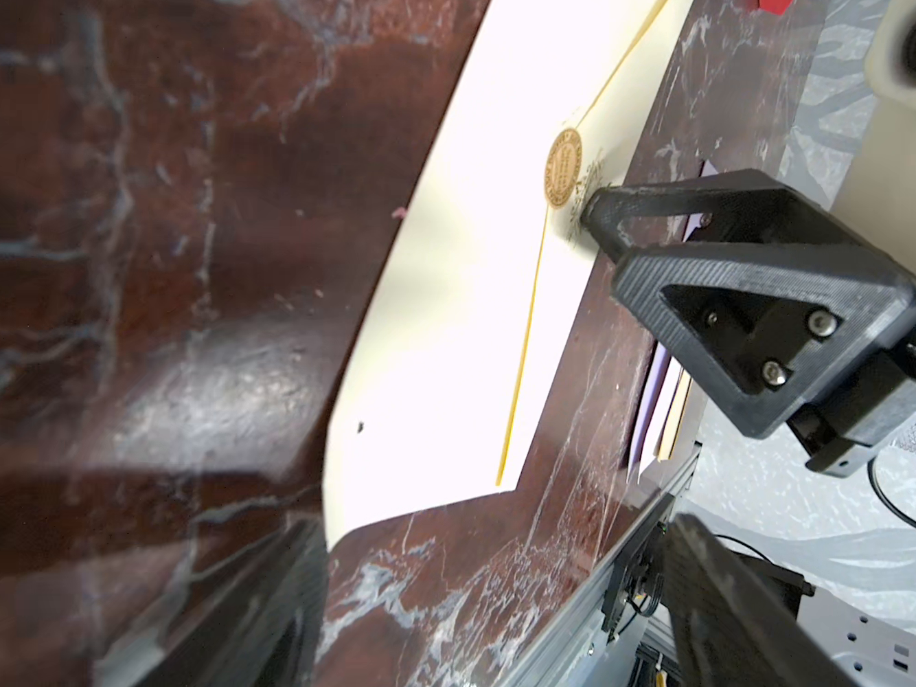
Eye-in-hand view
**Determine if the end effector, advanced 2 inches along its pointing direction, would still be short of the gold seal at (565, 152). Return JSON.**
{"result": true}

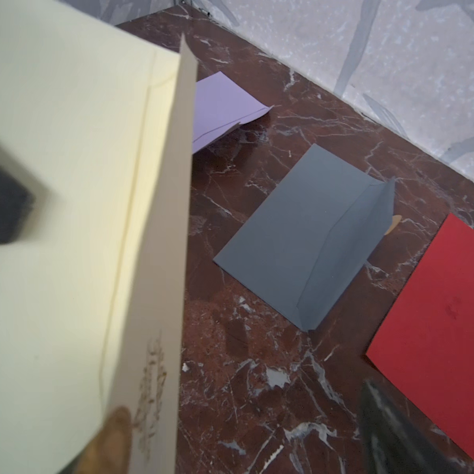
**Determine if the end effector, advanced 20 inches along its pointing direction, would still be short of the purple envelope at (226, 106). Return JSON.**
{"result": false}

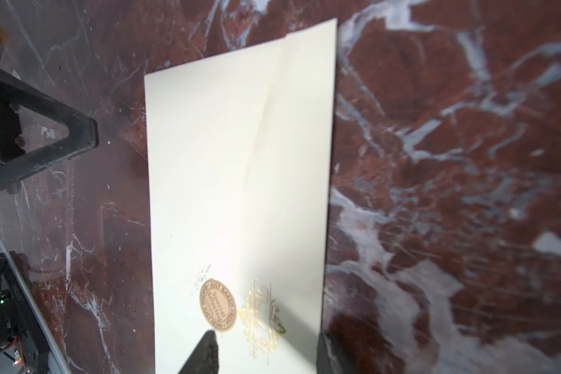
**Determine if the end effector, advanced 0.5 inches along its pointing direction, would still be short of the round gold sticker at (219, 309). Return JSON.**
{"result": true}

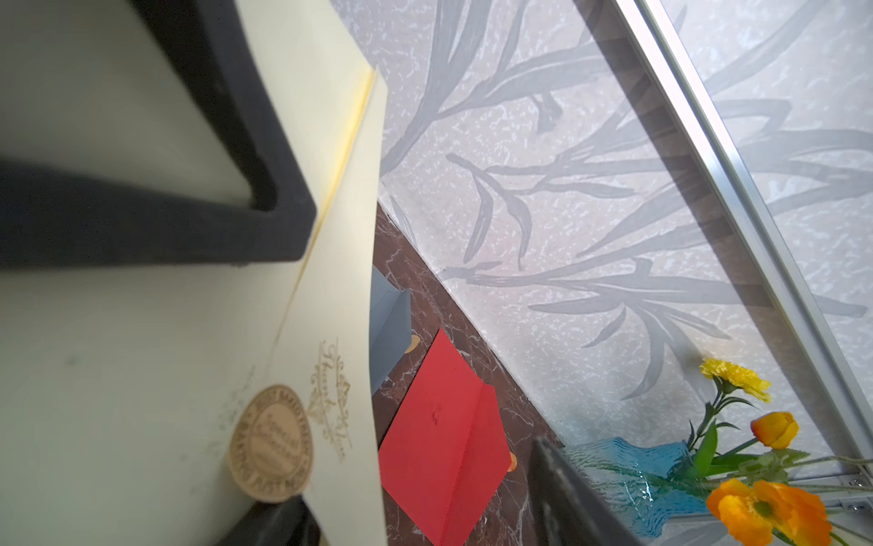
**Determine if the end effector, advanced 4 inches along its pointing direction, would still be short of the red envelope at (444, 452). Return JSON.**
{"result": true}

